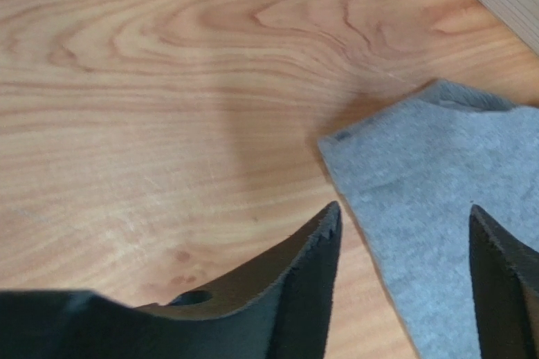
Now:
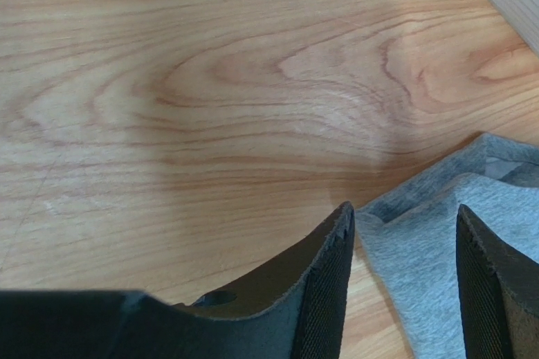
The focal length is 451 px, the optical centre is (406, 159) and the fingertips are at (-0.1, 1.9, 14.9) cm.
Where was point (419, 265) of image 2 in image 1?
[372, 182]
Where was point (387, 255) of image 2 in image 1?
[344, 171]
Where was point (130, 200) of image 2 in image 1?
[139, 116]
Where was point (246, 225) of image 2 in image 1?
[230, 144]
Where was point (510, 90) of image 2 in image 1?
[467, 43]
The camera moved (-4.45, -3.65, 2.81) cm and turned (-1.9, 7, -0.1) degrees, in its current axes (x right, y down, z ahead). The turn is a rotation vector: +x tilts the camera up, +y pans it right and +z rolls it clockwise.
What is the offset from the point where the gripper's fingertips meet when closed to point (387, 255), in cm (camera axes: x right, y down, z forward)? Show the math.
In image 1: (344, 171)
Lens distortion: small
Without the rotation = (344, 171) rotated by (1.9, -7, 0.1) degrees = (287, 156)
Parallax in x = 287 - 387 = -100 px
Pixels from centre = 287 - 406 = -119 px
Depth = (focal length · move right - pixels from centre · move ahead) / parallax = (451 · (-4.45) - (-119) · 2.81) / (-100) = (-2006.95 - (-334.39)) / (-100) = -1672.56 / (-100) = 16.7 cm
Right of the camera = (x - centre x) · depth / focal length = (387 - 406) · 16.7 / 451 = -0.7 cm
Down from the camera = (y - centre y) · depth / focal length = (255 - 159) · 16.7 / 451 = 3.6 cm
Offset = (right, down, depth) - fingertips = (-0.7, 3.6, 16.7) - (-0.1, 1.9, 14.9) = (-0.6, 1.7, 1.8) cm
Between the fingers? no
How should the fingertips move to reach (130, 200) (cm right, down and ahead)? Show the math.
In image 1: (139, 116)
Lens distortion: small
Without the rotation = (139, 116) rotated by (1.9, -7, 0.1) degrees = (57, 96)
Parallax in y = 96 - 200 = -104 px
Pixels from centre = 96 - 159 = -63 px
Depth = (focal length · move down - pixels from centre · move ahead) / parallax = (451 · (-3.65) - (-63) · 2.81) / (-104) = (-1646.15 - (-177.03)) / (-104) = -1469.12 / (-104) = 14.1 cm
Right of the camera = (x - centre x) · depth / focal length = (130 - 406) · 14.1 / 451 = -8.6 cm
Down from the camera = (y - centre y) · depth / focal length = (200 - 159) · 14.1 / 451 = 1.3 cm
Offset = (right, down, depth) - fingertips = (-8.6, 1.3, 14.1) - (-0.1, 1.9, 14.9) = (-8.5, -0.6, -0.8) cm
Between the fingers? no
